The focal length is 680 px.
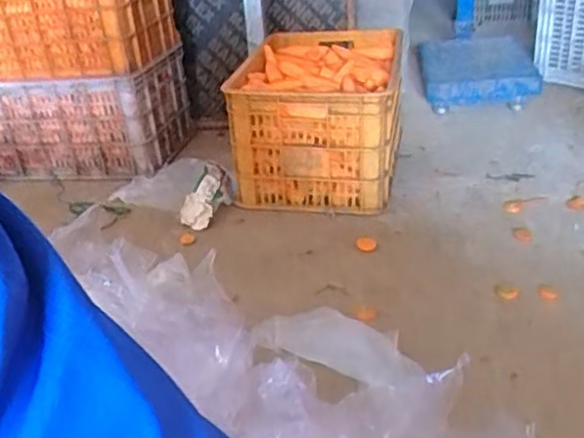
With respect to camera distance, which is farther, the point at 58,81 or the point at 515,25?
the point at 515,25

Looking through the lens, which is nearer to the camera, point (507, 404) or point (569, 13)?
point (507, 404)

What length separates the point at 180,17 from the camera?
2115 mm

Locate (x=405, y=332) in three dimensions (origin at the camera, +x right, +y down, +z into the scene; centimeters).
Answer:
(19.9, 20.0, 119.9)

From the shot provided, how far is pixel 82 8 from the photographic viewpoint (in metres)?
1.60

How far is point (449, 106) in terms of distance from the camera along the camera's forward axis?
2.01m

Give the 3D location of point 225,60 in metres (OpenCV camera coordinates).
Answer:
(-0.202, -0.483, 2.072)

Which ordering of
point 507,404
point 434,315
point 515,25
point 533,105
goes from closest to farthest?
1. point 507,404
2. point 434,315
3. point 533,105
4. point 515,25

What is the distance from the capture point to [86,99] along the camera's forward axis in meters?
1.70

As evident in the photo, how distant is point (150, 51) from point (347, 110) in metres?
0.68

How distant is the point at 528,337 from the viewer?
112.4 cm

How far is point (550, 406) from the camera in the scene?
3.111ft

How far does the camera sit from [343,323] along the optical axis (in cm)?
107.0

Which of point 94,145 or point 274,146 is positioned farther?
point 94,145

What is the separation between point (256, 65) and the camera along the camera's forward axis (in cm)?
185.7

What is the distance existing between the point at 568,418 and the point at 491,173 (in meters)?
0.85

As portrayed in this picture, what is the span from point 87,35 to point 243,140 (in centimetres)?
48.0

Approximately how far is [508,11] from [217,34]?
46.57 inches

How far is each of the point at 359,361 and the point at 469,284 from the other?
1.013ft

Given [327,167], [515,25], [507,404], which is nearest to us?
[507,404]

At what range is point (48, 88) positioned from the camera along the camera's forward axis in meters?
1.71

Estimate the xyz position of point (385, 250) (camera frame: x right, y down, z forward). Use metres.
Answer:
(0.189, 0.064, 1.381)

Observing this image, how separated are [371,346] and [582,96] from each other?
4.129 ft
